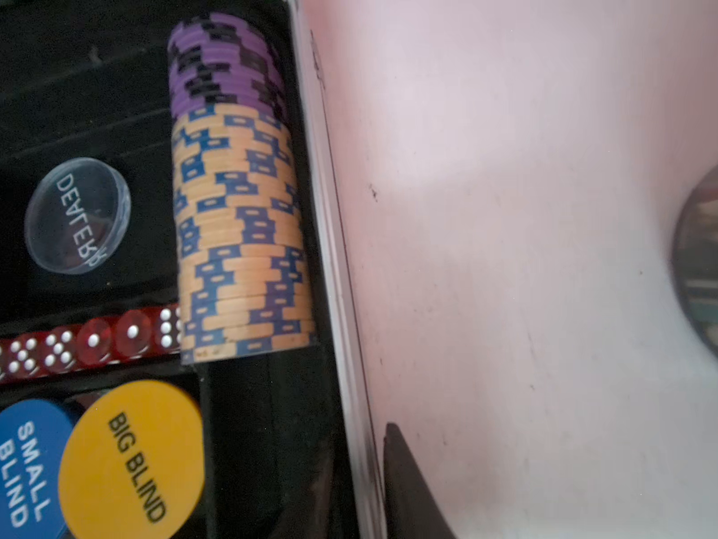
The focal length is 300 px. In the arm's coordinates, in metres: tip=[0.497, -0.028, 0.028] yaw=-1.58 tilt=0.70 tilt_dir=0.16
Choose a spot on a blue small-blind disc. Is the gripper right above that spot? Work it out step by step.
Blue small-blind disc: at (20, 466)
Going straight down, the gripper lands at: (361, 441)
Offset right in the image ≈ -0.125 m
Offset up in the image ≈ -0.013 m
Image right, in the arm's axes = (cos(yaw), sin(yaw)) = (cos(-1.58), sin(-1.58)) = (-0.009, -1.000)
Image up, in the arm's axes = (-sin(yaw), cos(yaw)) = (1.000, -0.009)
Move = offset right × image right + offset up × image up = -0.125 × (-0.009, -1.000) + (-0.013) × (1.000, -0.009) = (-0.012, 0.125) m
Target = tip + move = (0.497, -0.028) + (-0.012, 0.125) = (0.485, 0.097) m
Distance to move = √((-0.012)² + 0.125²) = 0.126 m
Lined up (within 0.02 m)? 0.126 ≥ 0.02, so no
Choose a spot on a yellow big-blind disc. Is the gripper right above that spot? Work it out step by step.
Yellow big-blind disc: at (133, 462)
Going straight down, the gripper lands at: (361, 441)
Offset right in the image ≈ -0.076 m
Offset up in the image ≈ -0.009 m
Image right, in the arm's axes = (cos(yaw), sin(yaw)) = (cos(-1.58), sin(-1.58)) = (-0.009, -1.000)
Image up, in the arm's axes = (-sin(yaw), cos(yaw)) = (1.000, -0.009)
Move = offset right × image right + offset up × image up = -0.076 × (-0.009, -1.000) + (-0.009) × (1.000, -0.009) = (-0.008, 0.076) m
Target = tip + move = (0.497, -0.028) + (-0.008, 0.076) = (0.489, 0.048) m
Distance to move = √((-0.008)² + 0.076²) = 0.076 m
Lined up (within 0.02 m)? 0.076 ≥ 0.02, so no
